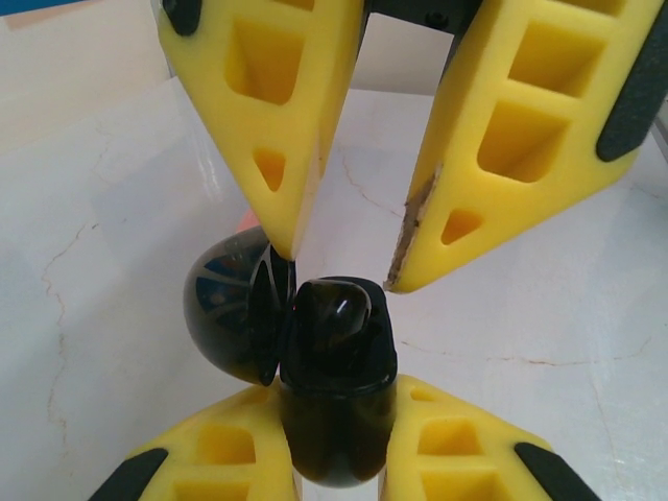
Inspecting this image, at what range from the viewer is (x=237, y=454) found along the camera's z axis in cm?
6.8

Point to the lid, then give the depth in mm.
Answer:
[230,308], 63 mm

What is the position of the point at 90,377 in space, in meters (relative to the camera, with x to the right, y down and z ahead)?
(-0.141, 0.074, 0.234)

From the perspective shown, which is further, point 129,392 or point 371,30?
point 371,30

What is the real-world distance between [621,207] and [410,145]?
0.210 meters

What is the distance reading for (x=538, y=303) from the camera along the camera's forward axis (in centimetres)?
26.6

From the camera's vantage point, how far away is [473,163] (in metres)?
0.060

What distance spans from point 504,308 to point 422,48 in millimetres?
474

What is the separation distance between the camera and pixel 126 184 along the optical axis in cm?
41.3

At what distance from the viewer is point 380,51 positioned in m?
0.624

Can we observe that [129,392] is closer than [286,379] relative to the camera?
No

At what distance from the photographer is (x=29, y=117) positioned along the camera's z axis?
531mm

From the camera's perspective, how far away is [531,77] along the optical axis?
0.063 m

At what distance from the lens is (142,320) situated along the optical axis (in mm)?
267

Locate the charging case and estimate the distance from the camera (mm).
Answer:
[334, 439], 63 mm

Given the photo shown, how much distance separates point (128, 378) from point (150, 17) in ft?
2.198

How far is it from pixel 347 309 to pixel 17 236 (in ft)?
1.285

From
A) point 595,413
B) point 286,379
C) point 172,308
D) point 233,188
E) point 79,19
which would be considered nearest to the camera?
point 286,379

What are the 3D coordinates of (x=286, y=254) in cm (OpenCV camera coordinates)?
(-0.8, 0.1, 6.8)
